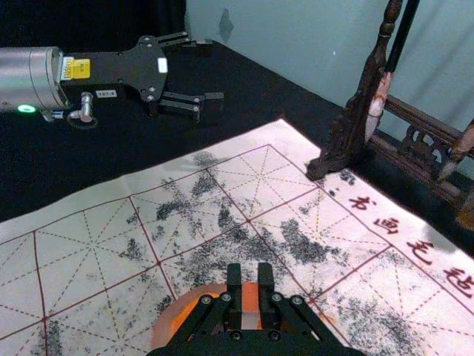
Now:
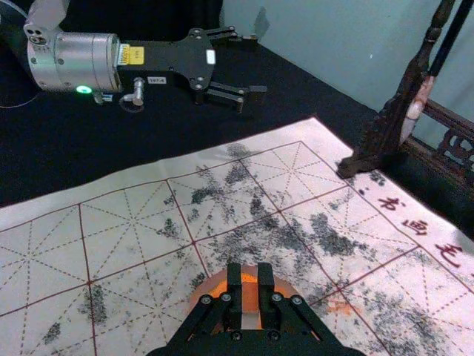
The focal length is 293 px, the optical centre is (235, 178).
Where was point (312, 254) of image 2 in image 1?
[283, 264]
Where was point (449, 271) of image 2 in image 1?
[421, 270]
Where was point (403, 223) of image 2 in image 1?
[374, 223]
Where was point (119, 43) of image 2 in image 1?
[62, 56]
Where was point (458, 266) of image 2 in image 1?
[430, 263]
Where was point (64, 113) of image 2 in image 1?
[18, 132]
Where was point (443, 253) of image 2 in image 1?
[415, 250]
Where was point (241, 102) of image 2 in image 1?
[197, 111]
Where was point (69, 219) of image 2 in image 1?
[23, 249]
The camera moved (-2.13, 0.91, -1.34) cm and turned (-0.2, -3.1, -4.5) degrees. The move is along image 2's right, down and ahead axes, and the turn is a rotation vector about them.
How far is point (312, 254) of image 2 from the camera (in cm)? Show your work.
Same point in image 1: (283, 264)
Lens distortion: small
Without the rotation = (283, 264) rotated by (0.2, 3.1, 4.5) degrees = (292, 268)
Disparity in x = 292 − 312 = -20 px
Pixels from centre = 292 − 235 = 57 px
Depth = (focal length × move right − pixels from centre × move ahead) ÷ disparity = (293 × (-2.13) − 57 × (-1.34)) ÷ (-20) = (-624.09 − (-76.38)) ÷ (-20) = -547.71 ÷ (-20) = 27.4 cm
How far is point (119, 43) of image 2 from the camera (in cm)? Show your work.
Same point in image 1: (62, 56)
Lens distortion: small
Without the rotation = (62, 56) rotated by (0.2, 3.1, 4.5) degrees = (92, 46)
Disparity in x = 92 − 119 = -27 px
Pixels from centre = 92 − 235 = -143 px
Depth = (focal length × move right − pixels from centre × move ahead) ÷ disparity = (293 × (-2.13) − (-143) × (-1.34)) ÷ (-27) = (-624.09 − 191.62) ÷ (-27) = -815.71 ÷ (-27) = 30.2 cm
